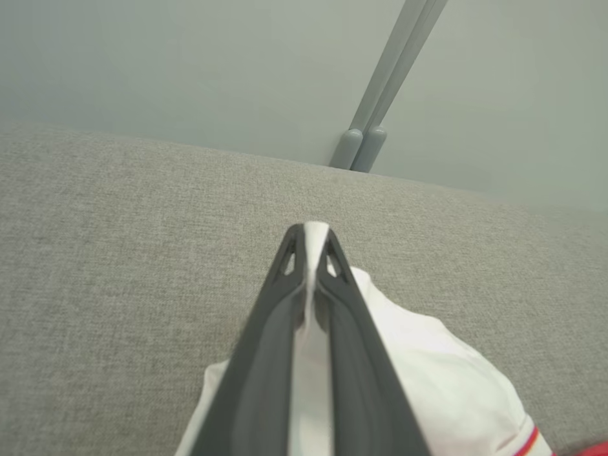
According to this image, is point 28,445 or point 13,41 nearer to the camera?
point 28,445

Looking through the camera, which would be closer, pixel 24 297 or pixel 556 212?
pixel 24 297

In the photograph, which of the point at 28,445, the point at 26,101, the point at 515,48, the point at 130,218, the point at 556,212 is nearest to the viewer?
the point at 28,445

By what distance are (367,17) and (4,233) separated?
45.5 cm

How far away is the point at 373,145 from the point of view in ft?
1.96

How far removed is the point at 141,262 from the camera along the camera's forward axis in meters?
0.14

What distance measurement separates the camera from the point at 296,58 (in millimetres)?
436

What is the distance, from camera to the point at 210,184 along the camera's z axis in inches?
7.70

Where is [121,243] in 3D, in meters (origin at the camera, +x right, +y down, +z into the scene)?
(-0.087, 0.007, 0.148)

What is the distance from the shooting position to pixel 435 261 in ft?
0.67

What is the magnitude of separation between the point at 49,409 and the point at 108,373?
0.02 m

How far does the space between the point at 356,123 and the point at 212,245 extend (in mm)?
452

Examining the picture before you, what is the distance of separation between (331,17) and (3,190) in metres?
0.41

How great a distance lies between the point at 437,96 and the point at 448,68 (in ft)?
0.16

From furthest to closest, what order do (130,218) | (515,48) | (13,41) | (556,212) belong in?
(515,48) → (13,41) → (556,212) → (130,218)

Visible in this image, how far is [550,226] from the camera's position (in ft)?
0.95

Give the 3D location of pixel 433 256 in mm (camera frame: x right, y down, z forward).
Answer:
(84, 18, 206)

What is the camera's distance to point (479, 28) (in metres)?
0.47

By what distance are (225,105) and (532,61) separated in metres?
0.52

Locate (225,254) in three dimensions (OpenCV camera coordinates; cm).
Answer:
(-4.0, 1.3, 16.2)

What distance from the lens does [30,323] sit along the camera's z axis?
0.12 metres

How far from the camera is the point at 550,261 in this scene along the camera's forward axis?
244mm

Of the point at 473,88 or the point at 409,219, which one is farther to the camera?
the point at 473,88
